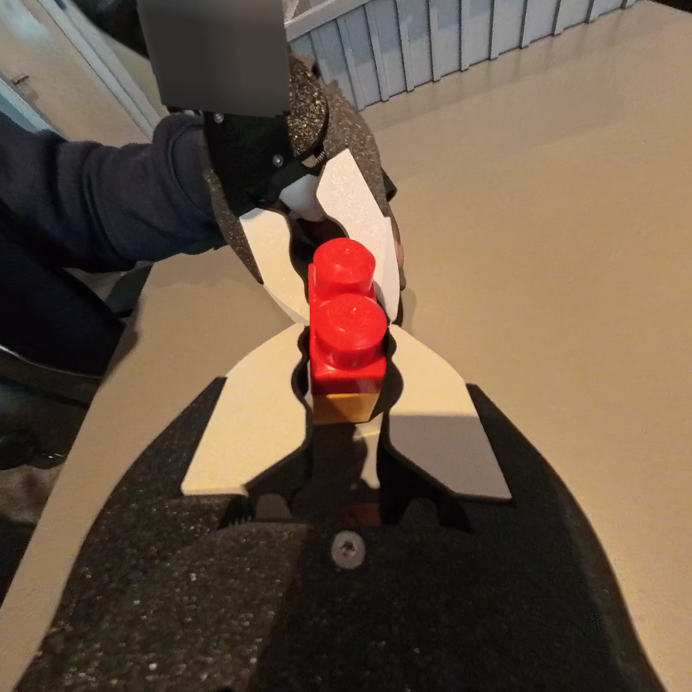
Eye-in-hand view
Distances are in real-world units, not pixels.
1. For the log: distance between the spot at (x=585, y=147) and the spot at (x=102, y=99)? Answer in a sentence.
The estimated distance from the spot at (x=102, y=99) to the spot at (x=585, y=147) is 3313mm.
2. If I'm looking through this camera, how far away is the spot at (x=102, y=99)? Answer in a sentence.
Along the camera's viewing axis, the spot at (x=102, y=99) is 2200mm out.
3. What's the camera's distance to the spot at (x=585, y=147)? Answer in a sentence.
Looking through the camera, the spot at (x=585, y=147) is about 223mm away.
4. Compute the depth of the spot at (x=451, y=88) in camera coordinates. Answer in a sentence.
Looking through the camera, the spot at (x=451, y=88) is about 336mm away.
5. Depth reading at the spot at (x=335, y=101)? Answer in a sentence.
Relative to the camera, the spot at (x=335, y=101) sits at a depth of 148mm.
